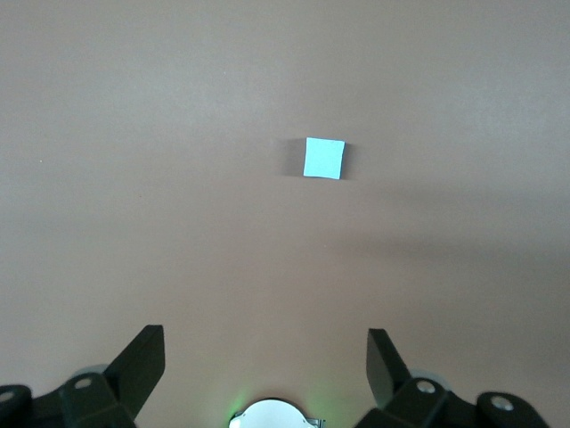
If I wanted my jaws lined up with the blue block, how far would I slide sideways in centimeters?
Answer:
right 6.6 cm
Along the gripper's forward direction, how far do the fingertips have left to the blue block in centimeters?
Answer:
38.6 cm
